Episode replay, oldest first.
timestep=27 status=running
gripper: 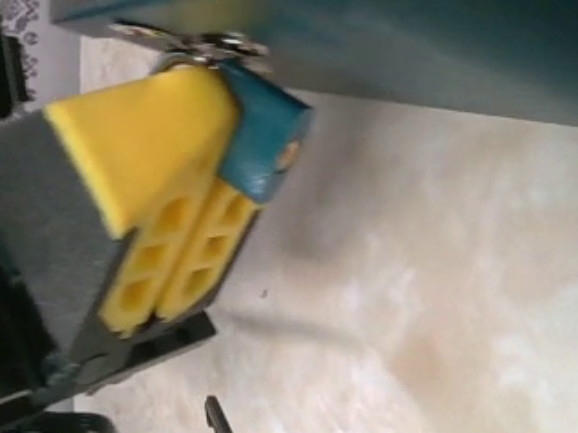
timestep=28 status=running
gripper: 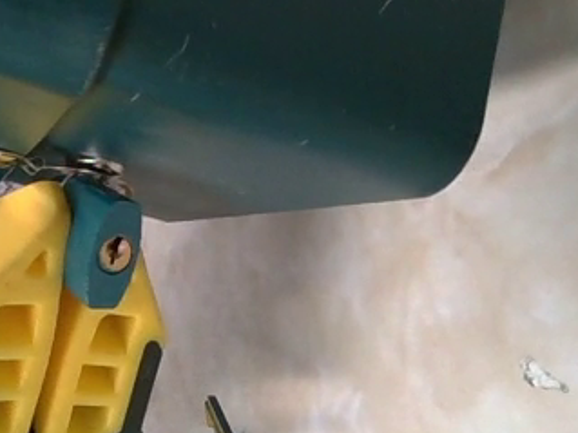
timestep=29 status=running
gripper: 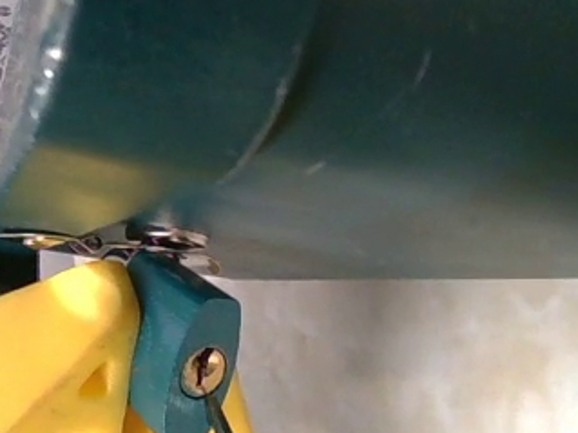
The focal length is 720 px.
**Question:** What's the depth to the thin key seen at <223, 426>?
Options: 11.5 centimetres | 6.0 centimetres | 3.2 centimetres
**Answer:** 11.5 centimetres

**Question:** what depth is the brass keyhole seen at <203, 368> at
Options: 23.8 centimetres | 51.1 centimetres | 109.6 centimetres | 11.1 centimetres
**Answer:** 11.1 centimetres

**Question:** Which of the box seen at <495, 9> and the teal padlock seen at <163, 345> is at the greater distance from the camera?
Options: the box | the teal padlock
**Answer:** the teal padlock

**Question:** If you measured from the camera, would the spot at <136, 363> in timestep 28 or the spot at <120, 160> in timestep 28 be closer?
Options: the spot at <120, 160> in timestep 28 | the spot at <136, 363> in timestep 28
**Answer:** the spot at <120, 160> in timestep 28

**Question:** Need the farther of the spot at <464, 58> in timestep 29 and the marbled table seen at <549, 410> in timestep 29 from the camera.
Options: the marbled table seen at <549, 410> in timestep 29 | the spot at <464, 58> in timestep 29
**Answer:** the marbled table seen at <549, 410> in timestep 29

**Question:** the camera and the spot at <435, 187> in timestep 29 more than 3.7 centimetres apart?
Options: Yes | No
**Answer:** Yes

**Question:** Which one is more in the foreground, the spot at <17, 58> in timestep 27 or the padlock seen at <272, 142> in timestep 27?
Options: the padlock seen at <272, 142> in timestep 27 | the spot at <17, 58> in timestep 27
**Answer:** the padlock seen at <272, 142> in timestep 27

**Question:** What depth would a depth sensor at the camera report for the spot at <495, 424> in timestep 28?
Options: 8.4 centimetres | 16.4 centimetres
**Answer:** 16.4 centimetres

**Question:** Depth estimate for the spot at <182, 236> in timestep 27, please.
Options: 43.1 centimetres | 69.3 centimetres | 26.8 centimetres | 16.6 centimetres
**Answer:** 16.6 centimetres

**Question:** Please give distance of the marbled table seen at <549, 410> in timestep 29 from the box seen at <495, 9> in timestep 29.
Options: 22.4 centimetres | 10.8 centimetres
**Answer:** 10.8 centimetres

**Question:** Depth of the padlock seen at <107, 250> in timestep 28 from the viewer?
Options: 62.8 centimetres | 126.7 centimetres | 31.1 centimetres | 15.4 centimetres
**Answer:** 15.4 centimetres

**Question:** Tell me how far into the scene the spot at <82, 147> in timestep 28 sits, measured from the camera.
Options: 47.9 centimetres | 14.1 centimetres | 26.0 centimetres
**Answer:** 14.1 centimetres

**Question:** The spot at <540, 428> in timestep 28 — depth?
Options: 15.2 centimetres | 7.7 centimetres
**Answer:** 15.2 centimetres

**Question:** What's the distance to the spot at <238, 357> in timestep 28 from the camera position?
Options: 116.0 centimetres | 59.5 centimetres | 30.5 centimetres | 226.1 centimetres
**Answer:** 30.5 centimetres

